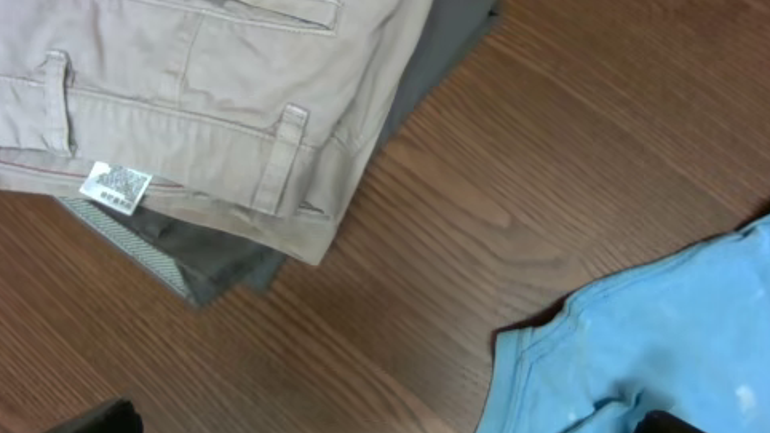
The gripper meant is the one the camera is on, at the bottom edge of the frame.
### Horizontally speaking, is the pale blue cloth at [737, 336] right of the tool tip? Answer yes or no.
yes

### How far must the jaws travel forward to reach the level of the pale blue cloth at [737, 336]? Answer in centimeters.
The remaining forward travel before the fingers are even with the pale blue cloth at [737, 336] is 18.3 cm.

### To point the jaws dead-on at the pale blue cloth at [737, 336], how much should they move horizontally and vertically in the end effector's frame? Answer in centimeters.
In the tool frame, pointing the fingers straight at the pale blue cloth at [737, 336] calls for a shift of 20.8 cm to the right and 11.1 cm down.

